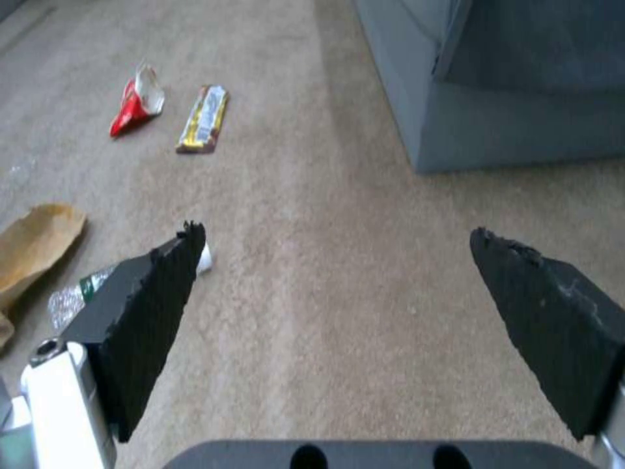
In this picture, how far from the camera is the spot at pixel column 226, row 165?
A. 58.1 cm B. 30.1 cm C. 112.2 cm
A

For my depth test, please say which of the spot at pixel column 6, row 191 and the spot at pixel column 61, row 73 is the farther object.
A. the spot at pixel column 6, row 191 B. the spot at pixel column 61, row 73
B

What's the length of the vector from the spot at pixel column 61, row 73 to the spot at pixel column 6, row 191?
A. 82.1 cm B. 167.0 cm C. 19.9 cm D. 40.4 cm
D

